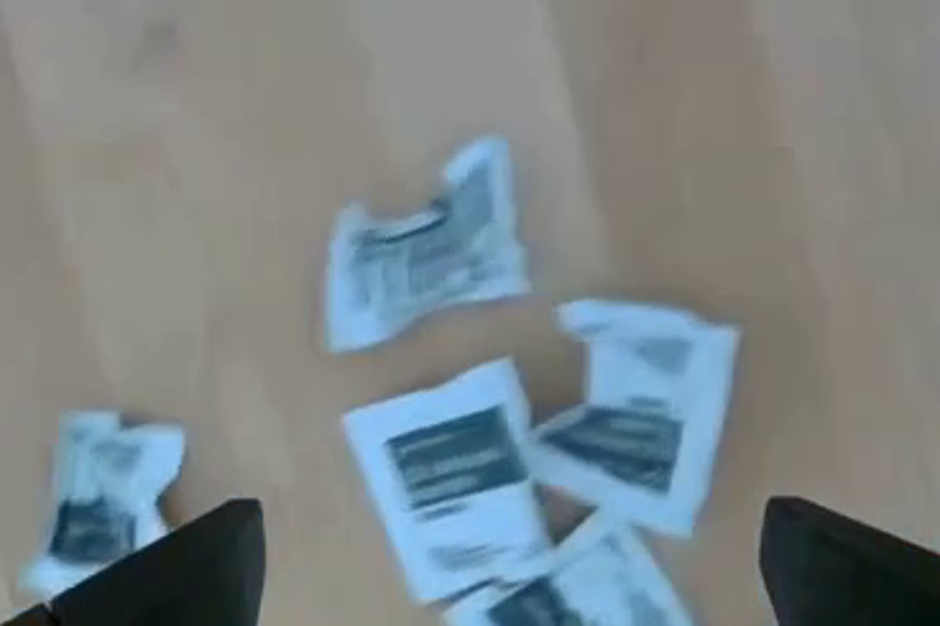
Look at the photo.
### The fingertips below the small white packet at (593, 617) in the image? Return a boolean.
false

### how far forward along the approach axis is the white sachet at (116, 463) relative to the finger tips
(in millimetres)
107

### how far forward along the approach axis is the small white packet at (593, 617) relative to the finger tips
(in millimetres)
84

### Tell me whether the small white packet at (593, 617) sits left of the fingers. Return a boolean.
false

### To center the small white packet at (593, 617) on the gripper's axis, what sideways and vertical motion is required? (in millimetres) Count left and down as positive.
-31, 75

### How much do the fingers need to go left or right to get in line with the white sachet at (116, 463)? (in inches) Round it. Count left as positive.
4

